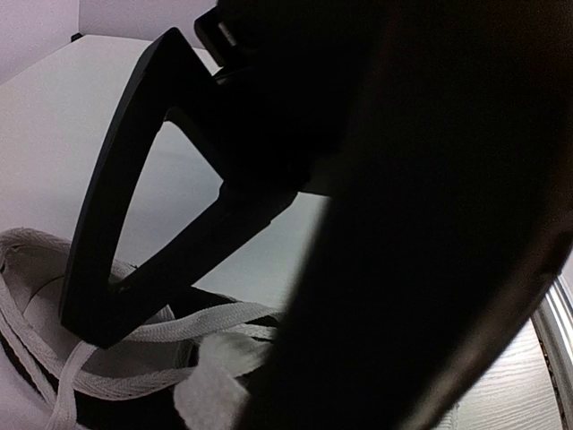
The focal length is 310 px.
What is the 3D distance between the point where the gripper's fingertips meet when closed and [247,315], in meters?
0.028

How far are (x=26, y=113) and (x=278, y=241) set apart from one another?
316 mm

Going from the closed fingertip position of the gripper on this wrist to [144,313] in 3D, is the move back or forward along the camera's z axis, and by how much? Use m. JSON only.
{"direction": "back", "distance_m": 0.021}

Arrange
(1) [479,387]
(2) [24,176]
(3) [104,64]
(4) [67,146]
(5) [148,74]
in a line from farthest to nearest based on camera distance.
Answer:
1. (3) [104,64]
2. (4) [67,146]
3. (2) [24,176]
4. (1) [479,387]
5. (5) [148,74]

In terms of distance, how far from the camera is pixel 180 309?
0.117 meters

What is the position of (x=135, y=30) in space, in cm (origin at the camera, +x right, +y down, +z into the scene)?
(-28.3, -35.5, 49.0)

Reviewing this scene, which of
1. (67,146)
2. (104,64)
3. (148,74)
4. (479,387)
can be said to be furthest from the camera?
(104,64)

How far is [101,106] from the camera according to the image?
0.295 metres

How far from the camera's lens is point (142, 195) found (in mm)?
225

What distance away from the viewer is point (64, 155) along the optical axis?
0.749 ft

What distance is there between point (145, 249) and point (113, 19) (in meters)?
0.548

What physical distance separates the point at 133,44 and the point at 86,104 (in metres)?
0.240

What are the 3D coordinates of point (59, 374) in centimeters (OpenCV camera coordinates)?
(-7.1, 5.3, 7.1)

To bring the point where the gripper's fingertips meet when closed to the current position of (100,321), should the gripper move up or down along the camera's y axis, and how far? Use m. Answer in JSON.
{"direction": "up", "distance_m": 0.026}

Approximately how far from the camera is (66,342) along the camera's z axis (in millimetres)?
107

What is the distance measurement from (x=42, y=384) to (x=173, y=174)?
0.202 meters

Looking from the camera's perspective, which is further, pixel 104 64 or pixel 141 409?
pixel 104 64

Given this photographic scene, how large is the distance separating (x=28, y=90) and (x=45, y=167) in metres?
0.183

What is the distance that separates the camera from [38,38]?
352 mm

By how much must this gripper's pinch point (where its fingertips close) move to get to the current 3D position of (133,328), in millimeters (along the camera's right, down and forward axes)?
(-38, -22, -23)

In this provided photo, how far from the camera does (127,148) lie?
0.062 meters

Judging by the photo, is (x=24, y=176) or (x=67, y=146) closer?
(x=24, y=176)

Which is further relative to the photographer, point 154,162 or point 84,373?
point 154,162

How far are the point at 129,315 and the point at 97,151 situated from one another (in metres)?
0.232

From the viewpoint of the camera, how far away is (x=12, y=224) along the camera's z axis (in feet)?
0.549

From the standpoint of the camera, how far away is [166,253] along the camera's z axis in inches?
3.10

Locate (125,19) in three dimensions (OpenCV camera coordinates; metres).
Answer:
(-0.301, -0.377, 0.472)
